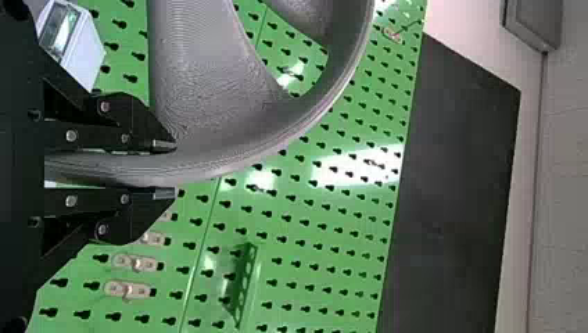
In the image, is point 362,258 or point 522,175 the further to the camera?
point 522,175

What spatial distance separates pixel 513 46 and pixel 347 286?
4.329 ft

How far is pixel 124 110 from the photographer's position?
11.5cm

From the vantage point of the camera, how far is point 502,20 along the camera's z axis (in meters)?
1.306

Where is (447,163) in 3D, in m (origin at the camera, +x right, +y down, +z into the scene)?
(0.522, -0.022, 1.028)

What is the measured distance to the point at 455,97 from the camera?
3.497ft

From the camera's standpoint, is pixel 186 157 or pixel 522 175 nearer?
pixel 186 157

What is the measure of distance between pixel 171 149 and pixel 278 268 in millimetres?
594

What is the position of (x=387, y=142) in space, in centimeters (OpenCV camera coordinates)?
(26.1, -7.7, 85.0)

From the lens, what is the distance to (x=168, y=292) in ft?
1.932

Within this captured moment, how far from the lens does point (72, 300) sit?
20.70 inches

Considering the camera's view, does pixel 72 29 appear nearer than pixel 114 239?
No

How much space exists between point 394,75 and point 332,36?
0.763m

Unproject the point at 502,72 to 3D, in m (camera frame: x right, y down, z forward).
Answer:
(0.884, -0.413, 1.265)

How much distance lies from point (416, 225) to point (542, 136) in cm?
88.5

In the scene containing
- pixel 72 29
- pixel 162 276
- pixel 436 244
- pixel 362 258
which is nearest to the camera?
pixel 72 29

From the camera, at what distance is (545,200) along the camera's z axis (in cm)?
126.1

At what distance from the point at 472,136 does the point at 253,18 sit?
2.846 ft

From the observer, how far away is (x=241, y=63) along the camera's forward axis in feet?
0.545

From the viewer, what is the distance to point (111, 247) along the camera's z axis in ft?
1.826

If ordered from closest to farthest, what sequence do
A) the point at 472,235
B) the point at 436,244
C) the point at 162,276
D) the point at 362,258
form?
the point at 162,276
the point at 362,258
the point at 436,244
the point at 472,235

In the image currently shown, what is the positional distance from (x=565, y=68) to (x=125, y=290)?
1.843m

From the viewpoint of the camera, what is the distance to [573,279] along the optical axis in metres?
1.115
